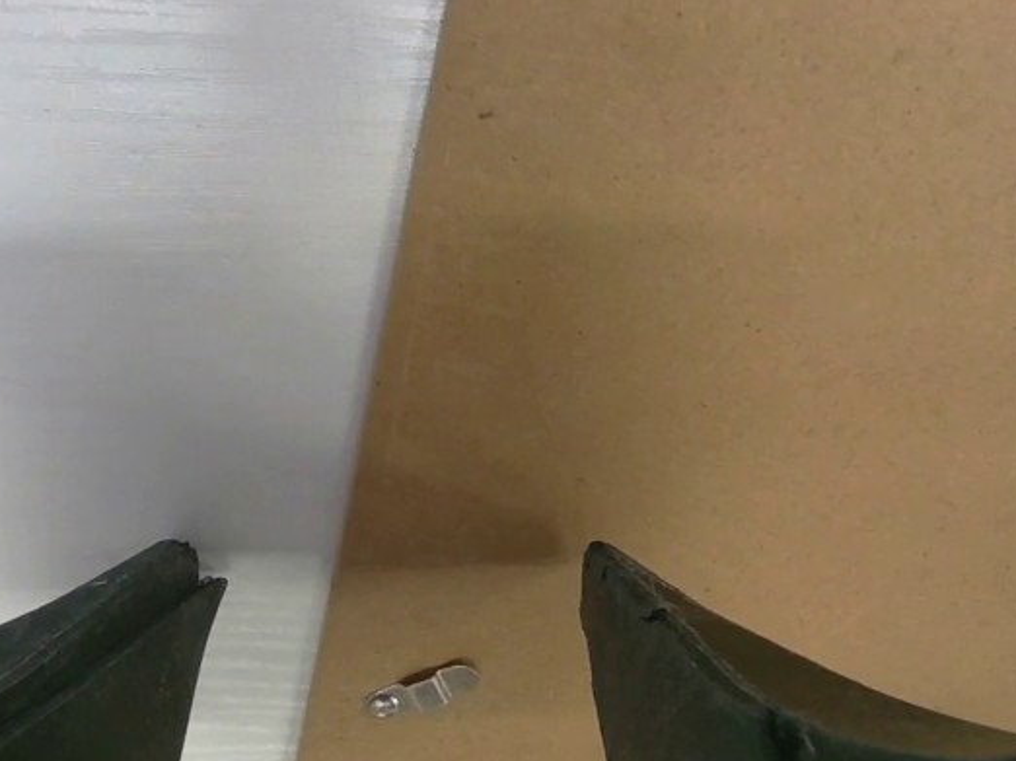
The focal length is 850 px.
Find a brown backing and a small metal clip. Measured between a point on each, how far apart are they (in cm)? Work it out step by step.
Brown backing: at (818, 324), depth ≈ 14.1 cm
Small metal clip: at (417, 695), depth ≈ 17.1 cm
Offset in the image plane ≈ 9.8 cm
Depth offset = 17.1 - 14.1 = 3.0 cm
Straight-line distance = sqrt(offset in the image plane^2 + depth offset^2) = sqrt(9.8^2 + 3.0^2) = 10.2 cm
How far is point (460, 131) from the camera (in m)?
0.121
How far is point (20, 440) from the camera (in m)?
0.137
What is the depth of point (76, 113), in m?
0.116
